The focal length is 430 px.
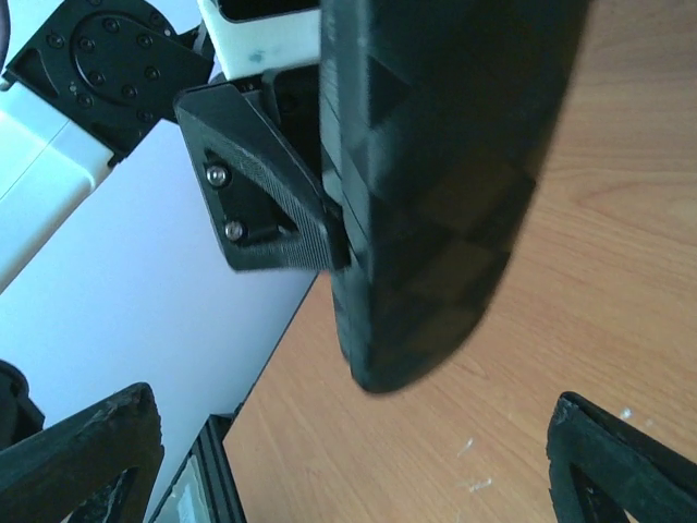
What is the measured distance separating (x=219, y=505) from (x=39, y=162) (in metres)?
0.54

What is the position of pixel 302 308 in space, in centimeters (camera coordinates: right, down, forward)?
(-6.7, 7.2, 62.5)

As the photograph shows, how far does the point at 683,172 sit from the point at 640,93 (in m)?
0.09

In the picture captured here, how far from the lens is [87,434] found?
0.07m

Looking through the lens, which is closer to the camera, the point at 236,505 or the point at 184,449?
the point at 236,505

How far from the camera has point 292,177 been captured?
113 millimetres

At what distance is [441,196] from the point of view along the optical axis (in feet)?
0.30

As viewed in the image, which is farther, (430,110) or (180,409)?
(180,409)

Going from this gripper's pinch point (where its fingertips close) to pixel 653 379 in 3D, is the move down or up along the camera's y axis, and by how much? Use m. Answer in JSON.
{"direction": "down", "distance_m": 0.043}

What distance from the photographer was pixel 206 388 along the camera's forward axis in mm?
690

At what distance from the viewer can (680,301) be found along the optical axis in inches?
10.71

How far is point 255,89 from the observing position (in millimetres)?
162

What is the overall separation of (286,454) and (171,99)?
442 mm

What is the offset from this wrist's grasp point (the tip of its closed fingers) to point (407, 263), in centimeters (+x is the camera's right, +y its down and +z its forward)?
(1.3, -3.2, 0.6)

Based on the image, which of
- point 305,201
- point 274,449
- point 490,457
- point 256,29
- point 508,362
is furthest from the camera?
point 274,449

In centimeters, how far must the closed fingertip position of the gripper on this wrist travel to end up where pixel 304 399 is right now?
46.2

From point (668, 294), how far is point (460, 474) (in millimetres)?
201

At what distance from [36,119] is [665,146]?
402mm

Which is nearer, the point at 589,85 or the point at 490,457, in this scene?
the point at 490,457

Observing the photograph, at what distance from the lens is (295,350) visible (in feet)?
1.95

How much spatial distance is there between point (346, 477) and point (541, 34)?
438mm

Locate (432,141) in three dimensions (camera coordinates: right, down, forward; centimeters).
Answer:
(1.6, -2.3, 8.3)

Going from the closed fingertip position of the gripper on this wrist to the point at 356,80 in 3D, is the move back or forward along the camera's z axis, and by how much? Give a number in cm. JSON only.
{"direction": "back", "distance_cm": 2.0}

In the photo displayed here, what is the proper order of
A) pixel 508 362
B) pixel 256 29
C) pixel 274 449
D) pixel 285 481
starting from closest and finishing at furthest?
pixel 256 29 → pixel 508 362 → pixel 285 481 → pixel 274 449

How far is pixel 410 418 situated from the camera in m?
0.40

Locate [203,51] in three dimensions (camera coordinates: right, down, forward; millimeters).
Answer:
(-69, -99, 202)

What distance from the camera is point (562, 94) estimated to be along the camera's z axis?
0.09 m
